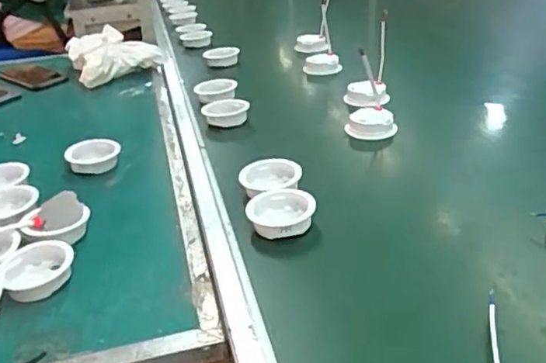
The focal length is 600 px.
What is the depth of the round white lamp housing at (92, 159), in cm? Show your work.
Edge pixels: (63, 156), (119, 156)
Actual size ≈ 7.5 cm
Size in the image = 119 - 63 = 56 px
Distance from the camera = focal length * actual size / size in the image = 600 * 7.5 / 56 = 80.4 cm
